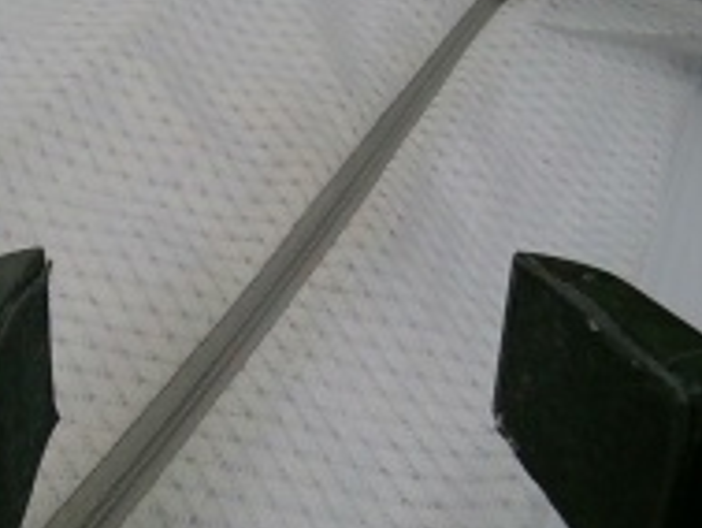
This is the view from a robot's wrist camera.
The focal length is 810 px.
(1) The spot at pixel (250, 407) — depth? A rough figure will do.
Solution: 18 centimetres
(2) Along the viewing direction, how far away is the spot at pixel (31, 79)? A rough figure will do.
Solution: 21 centimetres
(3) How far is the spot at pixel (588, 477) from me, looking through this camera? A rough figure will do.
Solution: 9 centimetres
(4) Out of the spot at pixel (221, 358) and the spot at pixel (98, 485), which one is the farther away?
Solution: the spot at pixel (221, 358)
